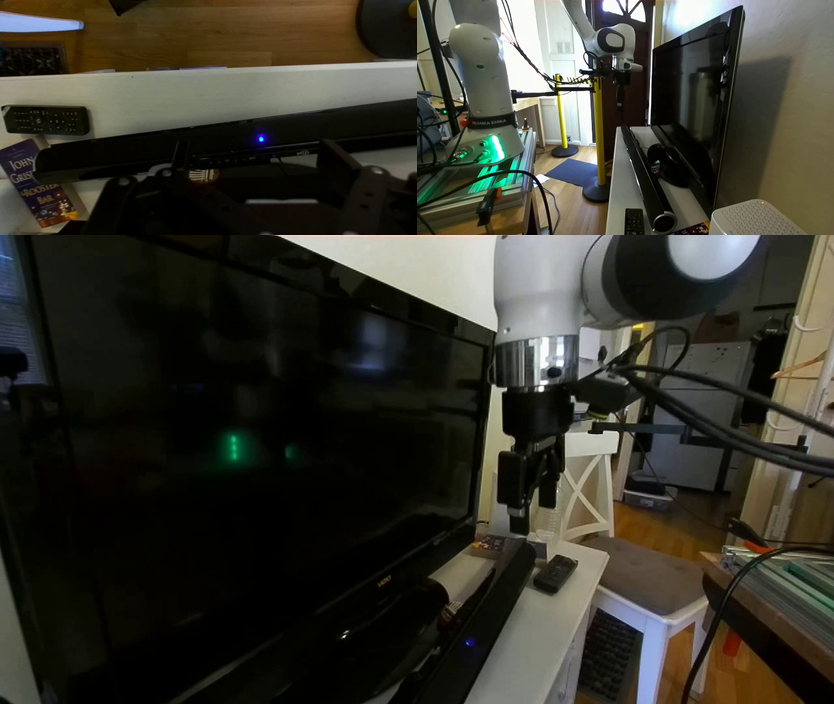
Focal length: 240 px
So how far is the white cabinet at (137, 97) from the spot at (201, 174)? In centimetres, please.
approximately 18.6 cm
What's the straight distance from the spot at (195, 56) over to the spot at (69, 103)? In centimetres, please.
approximately 64.8 cm
What's the depth to the white cabinet at (137, 97)? In centimetres, please.
approximately 44.5 cm
Where along the depth axis is the spot at (317, 31), counting from the camera? In centimetres, please.
approximately 93.7 cm
Which of these is closer to the viewer: the spot at (169, 28) or the spot at (69, 103)?
the spot at (69, 103)
Which lies at the greater depth: the spot at (195, 56) or the spot at (201, 174)?
the spot at (195, 56)
